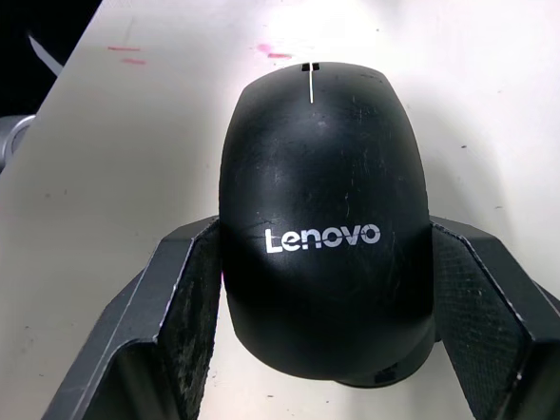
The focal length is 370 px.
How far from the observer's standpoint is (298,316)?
3.22 inches

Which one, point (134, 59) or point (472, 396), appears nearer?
point (472, 396)

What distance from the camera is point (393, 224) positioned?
85mm

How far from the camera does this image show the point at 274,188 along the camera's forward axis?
89mm

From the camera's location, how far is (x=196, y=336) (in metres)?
0.070

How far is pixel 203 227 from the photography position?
88 millimetres

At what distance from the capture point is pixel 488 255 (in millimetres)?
67

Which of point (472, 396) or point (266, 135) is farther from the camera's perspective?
point (266, 135)

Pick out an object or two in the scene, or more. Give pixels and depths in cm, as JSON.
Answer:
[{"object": "mouse cover", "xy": [324, 215], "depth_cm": 8.4}]

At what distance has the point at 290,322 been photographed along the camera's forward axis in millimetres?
82

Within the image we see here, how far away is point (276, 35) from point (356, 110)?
154 mm

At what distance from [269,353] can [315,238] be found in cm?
3.0

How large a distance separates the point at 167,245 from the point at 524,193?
0.165 meters

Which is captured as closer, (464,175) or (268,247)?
(268,247)

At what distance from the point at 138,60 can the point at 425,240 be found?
0.704ft

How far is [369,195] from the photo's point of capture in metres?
0.086

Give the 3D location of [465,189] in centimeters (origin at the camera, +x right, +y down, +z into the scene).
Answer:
(8.7, -1.0, 17.1)

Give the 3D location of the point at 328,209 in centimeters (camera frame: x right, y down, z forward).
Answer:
(1.1, 0.0, 8.5)
